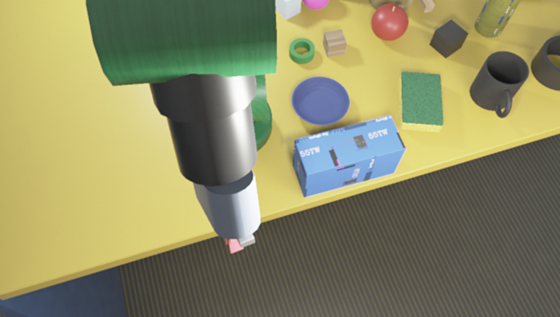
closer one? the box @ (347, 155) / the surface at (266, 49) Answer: surface at (266, 49)
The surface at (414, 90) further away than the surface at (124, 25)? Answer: Yes.
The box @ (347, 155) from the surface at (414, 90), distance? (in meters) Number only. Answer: 0.224
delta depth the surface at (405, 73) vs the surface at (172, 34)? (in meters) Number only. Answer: 0.661
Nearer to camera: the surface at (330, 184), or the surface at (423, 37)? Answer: surface at (330, 184)
